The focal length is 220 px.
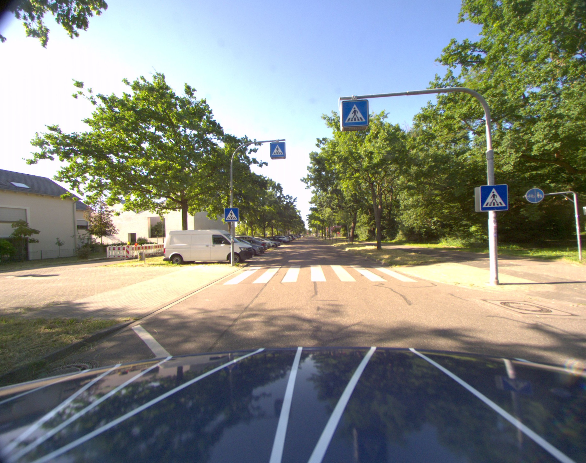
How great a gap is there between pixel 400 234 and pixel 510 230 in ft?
46.3

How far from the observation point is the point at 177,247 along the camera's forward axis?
1296 cm

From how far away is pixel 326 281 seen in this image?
772 cm

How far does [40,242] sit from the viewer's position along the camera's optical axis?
22.2 meters

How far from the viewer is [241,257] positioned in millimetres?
12273

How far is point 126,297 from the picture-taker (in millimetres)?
6635

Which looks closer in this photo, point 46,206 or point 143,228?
point 46,206

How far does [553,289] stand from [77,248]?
3789cm

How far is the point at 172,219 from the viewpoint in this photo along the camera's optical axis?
147 feet

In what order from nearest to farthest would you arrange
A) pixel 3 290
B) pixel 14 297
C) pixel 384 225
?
pixel 14 297 < pixel 3 290 < pixel 384 225

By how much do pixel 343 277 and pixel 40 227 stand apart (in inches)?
1282

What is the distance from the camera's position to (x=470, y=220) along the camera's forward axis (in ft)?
52.5

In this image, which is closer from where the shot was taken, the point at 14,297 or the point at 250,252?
the point at 14,297

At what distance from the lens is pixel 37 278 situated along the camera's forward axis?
34.5 feet

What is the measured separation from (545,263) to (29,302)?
1902 cm

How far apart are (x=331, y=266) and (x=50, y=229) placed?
31442 millimetres

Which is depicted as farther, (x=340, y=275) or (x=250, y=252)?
(x=250, y=252)

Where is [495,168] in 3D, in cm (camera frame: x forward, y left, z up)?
(1731, -1666, 516)

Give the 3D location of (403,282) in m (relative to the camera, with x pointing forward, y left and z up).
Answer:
(7.44, -3.90, -1.78)

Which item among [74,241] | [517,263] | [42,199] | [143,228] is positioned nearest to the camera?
[517,263]

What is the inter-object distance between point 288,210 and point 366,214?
96.2ft

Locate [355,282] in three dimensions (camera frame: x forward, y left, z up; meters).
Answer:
(7.46, -2.21, -1.78)

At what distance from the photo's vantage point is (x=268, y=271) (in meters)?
10.5
